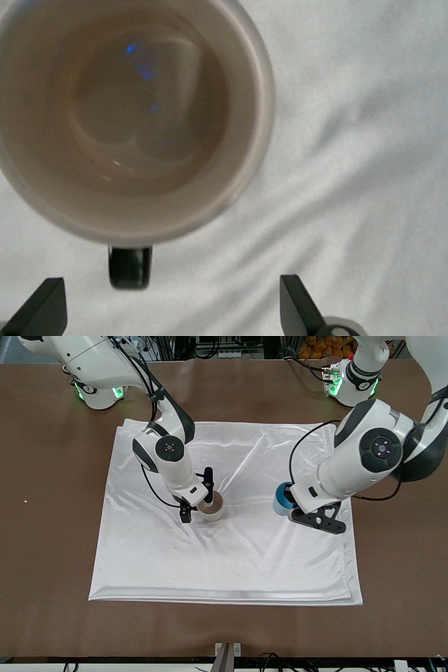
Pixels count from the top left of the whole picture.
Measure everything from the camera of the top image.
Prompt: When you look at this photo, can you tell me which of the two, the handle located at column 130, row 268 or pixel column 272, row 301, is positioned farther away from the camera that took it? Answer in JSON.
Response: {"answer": "pixel column 272, row 301"}

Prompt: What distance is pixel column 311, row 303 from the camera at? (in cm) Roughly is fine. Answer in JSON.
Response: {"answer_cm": 13}

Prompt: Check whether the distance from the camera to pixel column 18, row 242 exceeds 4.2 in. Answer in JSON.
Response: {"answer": true}

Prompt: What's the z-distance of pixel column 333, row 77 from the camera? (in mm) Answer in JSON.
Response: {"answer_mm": 210}

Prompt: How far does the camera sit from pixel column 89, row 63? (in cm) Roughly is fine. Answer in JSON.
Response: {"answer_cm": 18}

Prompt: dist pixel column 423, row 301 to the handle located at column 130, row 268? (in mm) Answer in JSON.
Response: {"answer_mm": 195}

